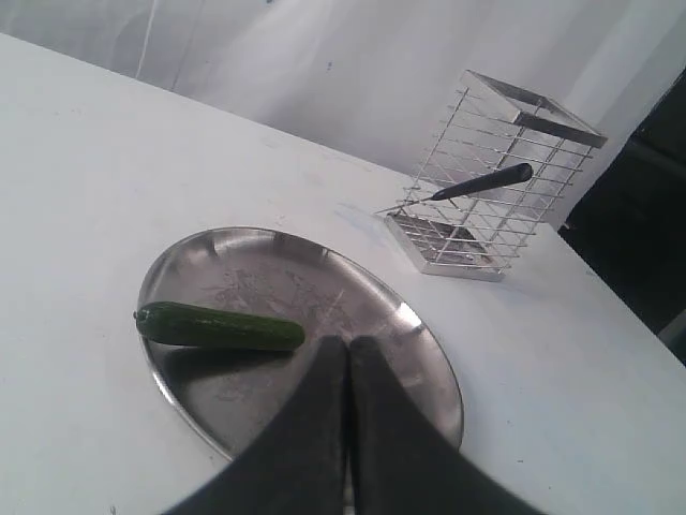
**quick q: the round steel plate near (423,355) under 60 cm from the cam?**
yes

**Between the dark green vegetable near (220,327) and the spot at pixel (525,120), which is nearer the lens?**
The dark green vegetable near (220,327) is nearer the lens.

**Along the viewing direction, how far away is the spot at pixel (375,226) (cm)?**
Roughly 65 cm from the viewpoint.

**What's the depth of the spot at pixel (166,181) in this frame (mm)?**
About 497 mm from the camera.

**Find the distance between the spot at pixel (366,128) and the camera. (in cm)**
That's 83 cm.

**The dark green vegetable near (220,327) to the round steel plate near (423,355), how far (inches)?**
I get 7 in.

